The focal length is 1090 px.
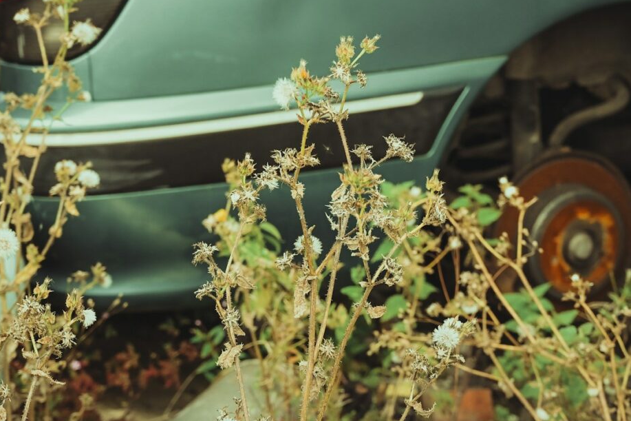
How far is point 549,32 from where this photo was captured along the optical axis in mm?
2950

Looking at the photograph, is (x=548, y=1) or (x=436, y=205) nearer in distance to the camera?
(x=436, y=205)

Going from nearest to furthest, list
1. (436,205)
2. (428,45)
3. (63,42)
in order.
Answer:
(436,205), (63,42), (428,45)

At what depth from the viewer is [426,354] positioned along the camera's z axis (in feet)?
5.20

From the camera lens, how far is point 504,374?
2159 mm

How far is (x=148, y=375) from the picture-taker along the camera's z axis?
3.05 meters

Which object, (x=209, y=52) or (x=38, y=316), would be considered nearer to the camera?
(x=38, y=316)

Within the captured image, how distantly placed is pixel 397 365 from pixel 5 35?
3.96ft

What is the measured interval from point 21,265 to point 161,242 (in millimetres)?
327

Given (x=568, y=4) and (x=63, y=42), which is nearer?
(x=63, y=42)

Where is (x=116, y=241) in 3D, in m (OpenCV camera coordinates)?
(-0.45, 0.07, 2.52)

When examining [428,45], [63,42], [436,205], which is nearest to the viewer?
[436,205]

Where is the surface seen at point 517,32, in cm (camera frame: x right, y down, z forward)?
(49, -44, 264)

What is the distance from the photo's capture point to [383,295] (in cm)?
300

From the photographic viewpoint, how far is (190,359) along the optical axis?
3.13 meters

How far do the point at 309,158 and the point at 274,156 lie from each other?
0.05m

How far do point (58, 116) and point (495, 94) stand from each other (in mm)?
1306

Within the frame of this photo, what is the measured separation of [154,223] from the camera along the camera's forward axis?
8.26 ft

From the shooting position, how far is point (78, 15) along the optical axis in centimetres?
244

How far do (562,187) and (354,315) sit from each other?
1.78 meters

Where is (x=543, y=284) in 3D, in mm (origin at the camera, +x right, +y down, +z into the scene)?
(595, 194, 2798)

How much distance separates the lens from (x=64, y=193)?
2.17 meters

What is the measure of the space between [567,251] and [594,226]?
0.41 ft
